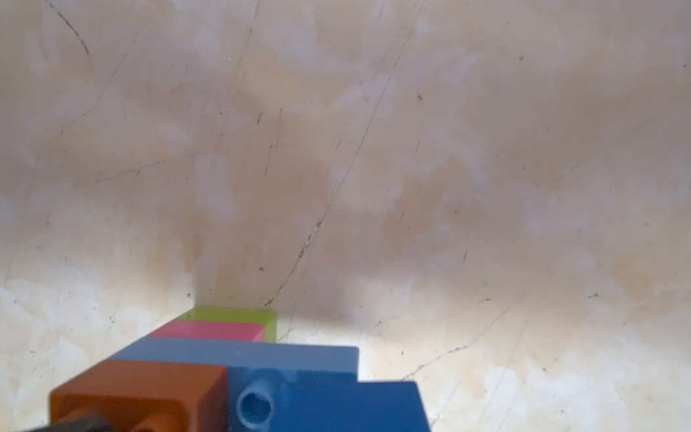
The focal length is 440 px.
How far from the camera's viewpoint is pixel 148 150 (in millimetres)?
165

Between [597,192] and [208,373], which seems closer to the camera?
[208,373]

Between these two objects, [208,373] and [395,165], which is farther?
[395,165]

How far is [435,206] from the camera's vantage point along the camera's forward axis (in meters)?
0.162

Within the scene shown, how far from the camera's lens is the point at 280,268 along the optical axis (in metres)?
0.163

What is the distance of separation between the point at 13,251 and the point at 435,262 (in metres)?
0.159

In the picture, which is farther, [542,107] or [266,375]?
[542,107]

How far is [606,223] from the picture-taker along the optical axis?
0.526ft

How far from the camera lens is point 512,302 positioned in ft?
0.530

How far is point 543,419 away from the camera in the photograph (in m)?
0.161

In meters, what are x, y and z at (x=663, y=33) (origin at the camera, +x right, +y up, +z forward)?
(0.110, 0.059, 0.160)

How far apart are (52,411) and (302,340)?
0.290 ft

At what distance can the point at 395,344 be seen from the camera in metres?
0.162

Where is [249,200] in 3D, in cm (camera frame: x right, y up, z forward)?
(-3.5, 0.5, 16.4)

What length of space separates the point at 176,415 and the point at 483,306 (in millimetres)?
114

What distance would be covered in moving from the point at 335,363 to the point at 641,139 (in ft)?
0.435

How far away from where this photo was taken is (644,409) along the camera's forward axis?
0.160 meters

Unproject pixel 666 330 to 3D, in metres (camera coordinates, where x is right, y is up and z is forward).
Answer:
(0.117, -0.040, 0.160)

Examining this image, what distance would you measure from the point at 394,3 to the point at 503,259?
3.67 inches

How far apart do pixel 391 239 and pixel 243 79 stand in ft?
0.248

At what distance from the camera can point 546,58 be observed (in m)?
0.161
